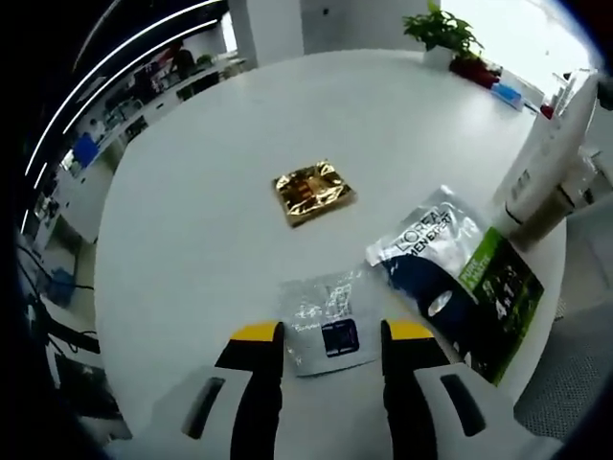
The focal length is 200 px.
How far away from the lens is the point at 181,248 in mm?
163

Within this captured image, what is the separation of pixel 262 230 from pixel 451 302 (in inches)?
6.23

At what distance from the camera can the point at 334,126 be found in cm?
24.6

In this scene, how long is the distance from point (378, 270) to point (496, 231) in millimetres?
127

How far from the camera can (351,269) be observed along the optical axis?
0.465 feet

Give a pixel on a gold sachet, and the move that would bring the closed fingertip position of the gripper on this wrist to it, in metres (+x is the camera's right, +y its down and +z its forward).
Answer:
(311, 191), offset (-0.010, -0.091, 0.059)

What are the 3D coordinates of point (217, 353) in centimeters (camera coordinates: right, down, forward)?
(-7.7, 8.5, 11.3)

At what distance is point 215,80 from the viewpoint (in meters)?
1.77

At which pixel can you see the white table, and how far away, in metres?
(192,221), 0.179 metres

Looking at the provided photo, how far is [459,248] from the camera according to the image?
0.14 metres

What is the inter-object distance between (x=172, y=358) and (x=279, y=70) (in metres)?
0.81

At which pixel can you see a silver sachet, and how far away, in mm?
[324, 320], 124 mm

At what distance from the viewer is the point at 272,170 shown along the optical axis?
206 mm

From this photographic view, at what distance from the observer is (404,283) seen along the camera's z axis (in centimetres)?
13.0

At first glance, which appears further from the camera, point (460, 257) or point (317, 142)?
point (317, 142)

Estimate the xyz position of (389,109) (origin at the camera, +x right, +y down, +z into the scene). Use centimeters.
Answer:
(10.4, -20.5, 27.2)

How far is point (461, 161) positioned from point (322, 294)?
225 mm

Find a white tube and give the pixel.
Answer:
(546,163)

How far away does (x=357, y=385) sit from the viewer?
0.326 ft

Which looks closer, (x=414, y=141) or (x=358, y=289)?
(x=358, y=289)
